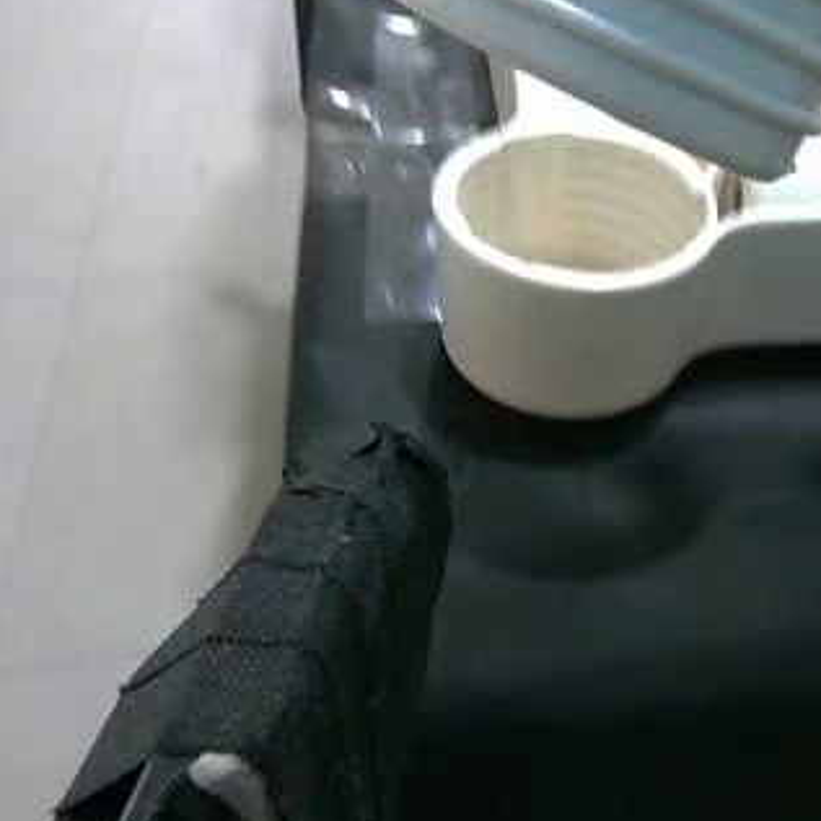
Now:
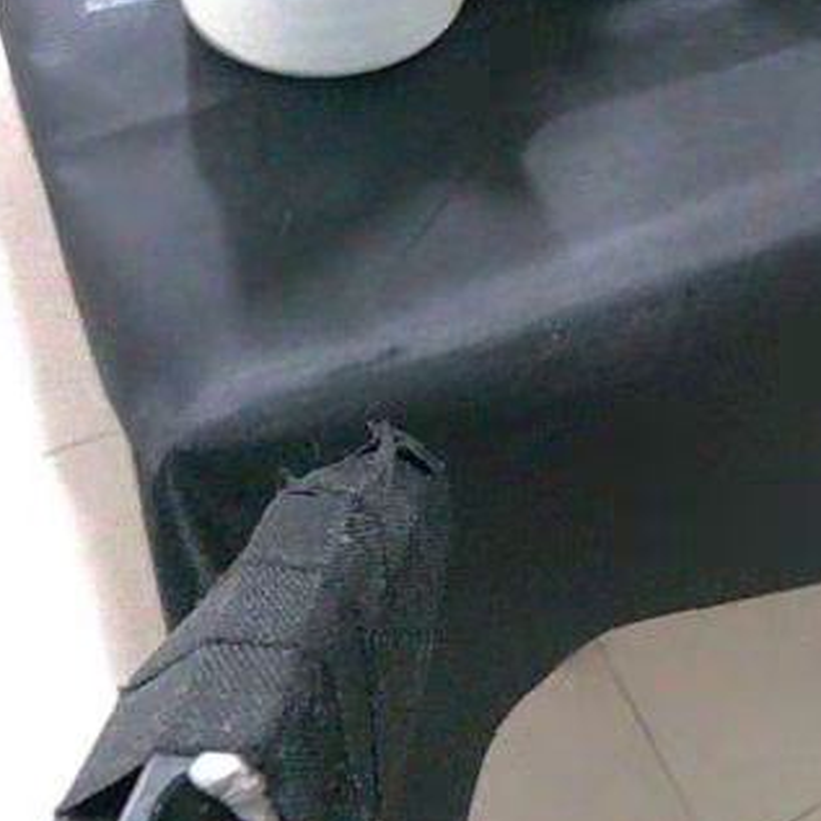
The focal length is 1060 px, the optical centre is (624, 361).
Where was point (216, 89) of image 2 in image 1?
[449, 405]
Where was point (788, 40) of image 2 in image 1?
out of view
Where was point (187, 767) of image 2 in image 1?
on the gripper
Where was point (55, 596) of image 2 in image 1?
hidden
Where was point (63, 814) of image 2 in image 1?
on the gripper
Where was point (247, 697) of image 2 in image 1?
on the gripper
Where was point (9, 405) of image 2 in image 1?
hidden
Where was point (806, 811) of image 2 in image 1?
out of view
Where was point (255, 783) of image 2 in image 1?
on the gripper
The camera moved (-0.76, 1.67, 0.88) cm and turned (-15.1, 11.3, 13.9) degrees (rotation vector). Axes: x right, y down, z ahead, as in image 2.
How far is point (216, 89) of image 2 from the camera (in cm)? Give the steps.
In image 1: (449, 405)
Lens distortion: small
Corrected for the turn = (449, 405) rotated by (15.1, -11.3, -13.9) degrees = (201, 190)
Disparity in y = 190 - 89 = 101 px
Pixels from centre = 190 - 361 = -171 px
Depth = (focal length × move down - pixels from centre × move ahead) / disparity = (1060 × 1.67 - (-171) × 0.88) / 101 = (1770.2 - (-150.48)) / 101 = 1920.68 / 101 = 19.0 cm
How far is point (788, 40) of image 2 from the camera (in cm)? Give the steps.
In image 1: out of view, so can't triangulate
Depth ≈ 21.8 cm
